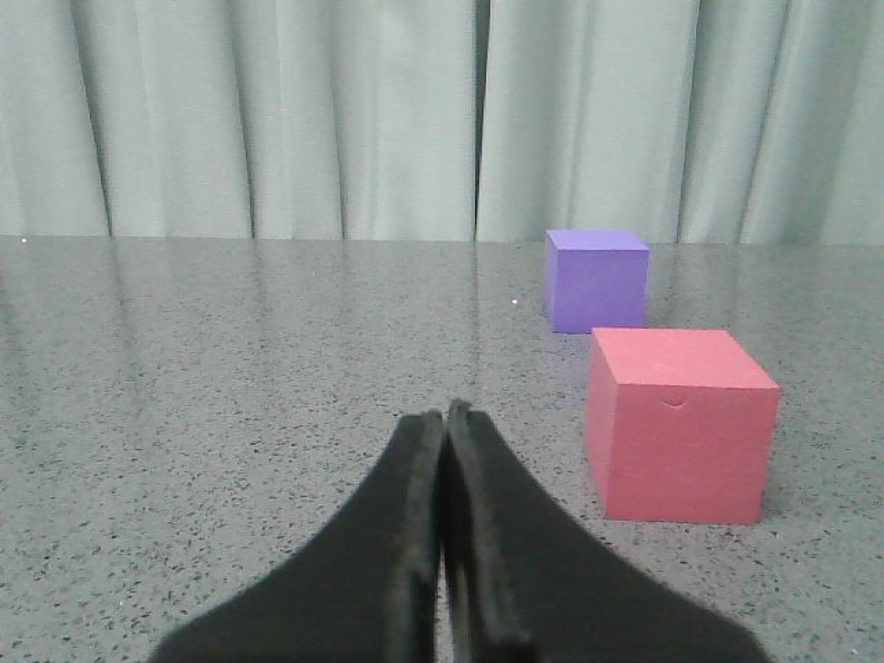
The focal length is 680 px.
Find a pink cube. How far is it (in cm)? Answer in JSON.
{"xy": [680, 401], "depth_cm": 25.3}
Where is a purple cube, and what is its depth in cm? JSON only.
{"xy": [597, 268], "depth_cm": 45.3}
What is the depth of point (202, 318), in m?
0.499
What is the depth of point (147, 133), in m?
0.709
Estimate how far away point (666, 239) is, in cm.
71.4
